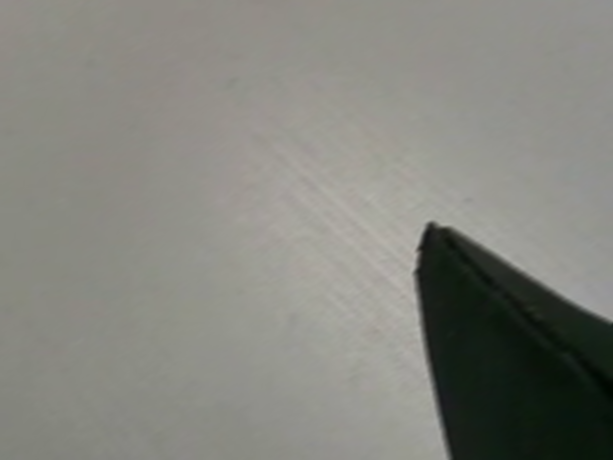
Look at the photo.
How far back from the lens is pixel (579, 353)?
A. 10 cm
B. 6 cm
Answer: A
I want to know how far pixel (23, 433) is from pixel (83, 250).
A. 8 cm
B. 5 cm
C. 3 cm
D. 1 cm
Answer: A
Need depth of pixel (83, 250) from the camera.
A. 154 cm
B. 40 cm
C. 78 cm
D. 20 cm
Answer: B
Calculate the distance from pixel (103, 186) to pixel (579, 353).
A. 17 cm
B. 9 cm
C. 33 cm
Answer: C
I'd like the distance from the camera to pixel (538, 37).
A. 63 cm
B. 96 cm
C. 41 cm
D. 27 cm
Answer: C
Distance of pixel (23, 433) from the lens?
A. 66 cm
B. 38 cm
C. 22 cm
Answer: B
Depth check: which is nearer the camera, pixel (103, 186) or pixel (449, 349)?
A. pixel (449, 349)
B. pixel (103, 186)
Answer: A
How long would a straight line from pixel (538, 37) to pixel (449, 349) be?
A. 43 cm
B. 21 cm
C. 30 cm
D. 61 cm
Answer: C
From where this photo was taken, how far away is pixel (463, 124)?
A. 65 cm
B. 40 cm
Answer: B
